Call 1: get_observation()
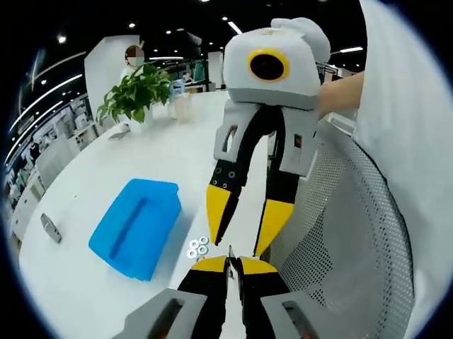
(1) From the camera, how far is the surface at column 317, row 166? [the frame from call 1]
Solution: Approximately 22.1 centimeters.
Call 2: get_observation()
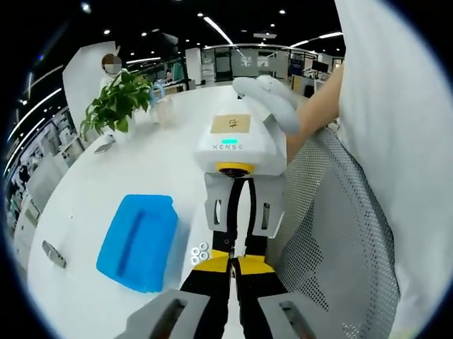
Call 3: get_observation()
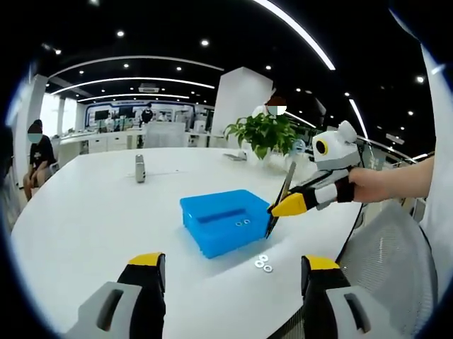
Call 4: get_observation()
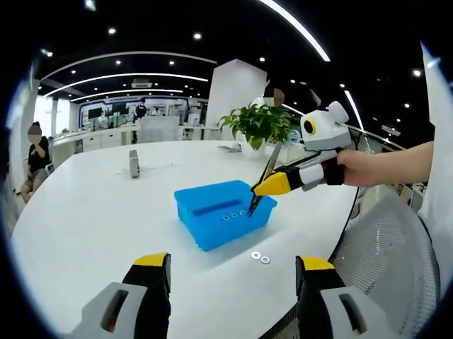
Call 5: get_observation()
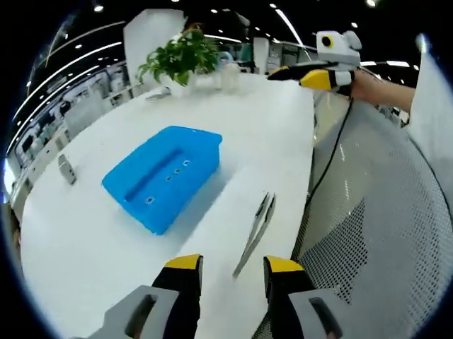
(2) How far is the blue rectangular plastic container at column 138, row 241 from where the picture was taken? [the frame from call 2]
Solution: Approximately 23.0 centimeters.
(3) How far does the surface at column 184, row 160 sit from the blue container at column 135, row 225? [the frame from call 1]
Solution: Approximately 21.8 centimeters.
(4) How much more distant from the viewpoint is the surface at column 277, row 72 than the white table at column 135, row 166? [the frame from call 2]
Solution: Approximately 366.7 centimeters.
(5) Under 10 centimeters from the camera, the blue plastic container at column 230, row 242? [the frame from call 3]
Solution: Nope.
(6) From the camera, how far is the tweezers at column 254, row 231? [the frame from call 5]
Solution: Approximately 17.4 centimeters.
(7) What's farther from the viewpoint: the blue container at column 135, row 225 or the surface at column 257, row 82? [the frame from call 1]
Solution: The blue container at column 135, row 225.
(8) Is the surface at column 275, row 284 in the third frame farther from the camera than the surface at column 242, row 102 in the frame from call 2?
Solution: Yep.
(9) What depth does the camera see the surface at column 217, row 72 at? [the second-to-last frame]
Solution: Approximately 283.2 centimeters.
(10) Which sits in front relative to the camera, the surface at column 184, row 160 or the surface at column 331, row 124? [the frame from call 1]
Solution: The surface at column 331, row 124.
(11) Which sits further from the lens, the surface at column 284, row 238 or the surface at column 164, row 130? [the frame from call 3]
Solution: The surface at column 164, row 130.
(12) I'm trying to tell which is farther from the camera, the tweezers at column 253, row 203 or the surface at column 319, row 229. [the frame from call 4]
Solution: The surface at column 319, row 229.
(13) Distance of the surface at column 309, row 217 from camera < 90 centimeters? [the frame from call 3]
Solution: Yep.
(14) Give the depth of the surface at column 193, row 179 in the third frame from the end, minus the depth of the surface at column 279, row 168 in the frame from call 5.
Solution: 26.7 centimeters.
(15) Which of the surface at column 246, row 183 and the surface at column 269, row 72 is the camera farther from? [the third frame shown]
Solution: The surface at column 269, row 72.
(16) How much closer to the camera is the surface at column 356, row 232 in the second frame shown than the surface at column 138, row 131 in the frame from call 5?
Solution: 23.7 centimeters.
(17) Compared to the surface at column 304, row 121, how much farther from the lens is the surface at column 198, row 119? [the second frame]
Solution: Approximately 43.4 centimeters.
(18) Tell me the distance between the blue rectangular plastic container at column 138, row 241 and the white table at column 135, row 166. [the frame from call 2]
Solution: Approximately 27.9 centimeters.
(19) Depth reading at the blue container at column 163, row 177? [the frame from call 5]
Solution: Approximately 22.9 centimeters.
